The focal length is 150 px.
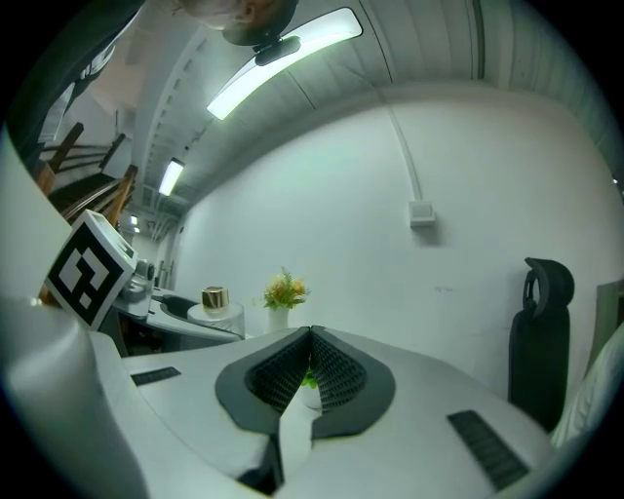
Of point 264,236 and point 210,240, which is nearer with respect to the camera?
point 264,236

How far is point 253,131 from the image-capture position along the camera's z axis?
1255mm

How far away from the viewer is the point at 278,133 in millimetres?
1177

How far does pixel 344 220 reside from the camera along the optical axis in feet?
2.01

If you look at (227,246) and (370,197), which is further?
(227,246)

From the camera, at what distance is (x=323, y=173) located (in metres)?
0.74

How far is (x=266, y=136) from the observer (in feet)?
4.21

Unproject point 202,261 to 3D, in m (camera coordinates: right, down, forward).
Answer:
(-1.140, 0.127, 1.293)

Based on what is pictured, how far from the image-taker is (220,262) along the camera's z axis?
1068 millimetres

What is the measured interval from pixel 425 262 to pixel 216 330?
56.2 cm

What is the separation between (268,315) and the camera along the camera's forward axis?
41.3cm

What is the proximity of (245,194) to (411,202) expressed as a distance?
1.19m

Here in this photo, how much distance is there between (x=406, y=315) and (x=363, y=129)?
3.143ft

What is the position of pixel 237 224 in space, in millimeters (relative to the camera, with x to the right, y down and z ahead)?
(-591, -193, 1060)

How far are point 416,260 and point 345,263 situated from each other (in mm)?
260

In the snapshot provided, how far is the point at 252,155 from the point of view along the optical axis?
4.321 feet

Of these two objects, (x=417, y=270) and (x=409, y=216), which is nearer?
(x=417, y=270)
